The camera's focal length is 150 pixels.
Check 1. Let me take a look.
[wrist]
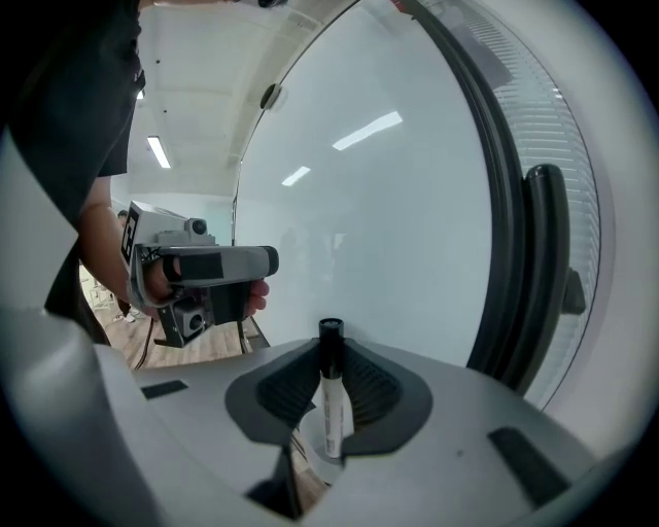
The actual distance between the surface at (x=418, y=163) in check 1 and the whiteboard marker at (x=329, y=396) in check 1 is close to 198 millimetres.
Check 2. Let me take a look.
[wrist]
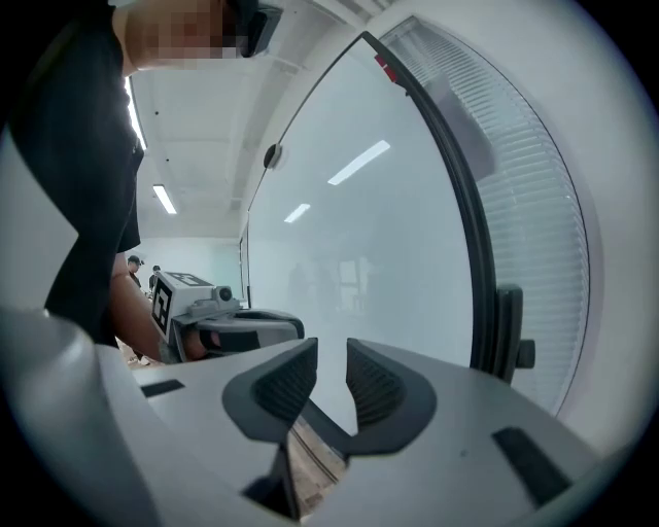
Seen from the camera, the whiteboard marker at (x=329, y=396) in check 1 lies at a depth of 105 millimetres.
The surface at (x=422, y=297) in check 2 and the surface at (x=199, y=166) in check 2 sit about 3639 millimetres from each other.
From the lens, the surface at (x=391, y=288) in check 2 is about 180 millimetres away.
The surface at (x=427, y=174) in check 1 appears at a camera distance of 94 millimetres.
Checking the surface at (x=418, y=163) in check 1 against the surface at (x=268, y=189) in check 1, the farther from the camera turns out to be the surface at (x=268, y=189) in check 1.
